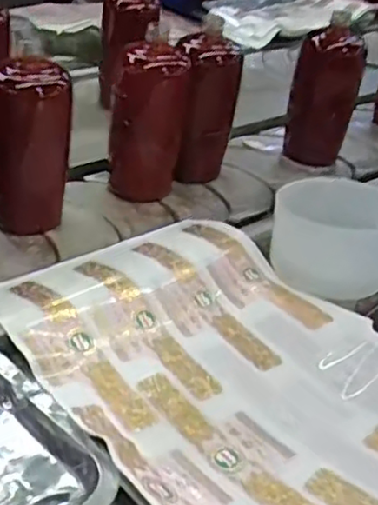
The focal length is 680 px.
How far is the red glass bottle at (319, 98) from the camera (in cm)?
92.8
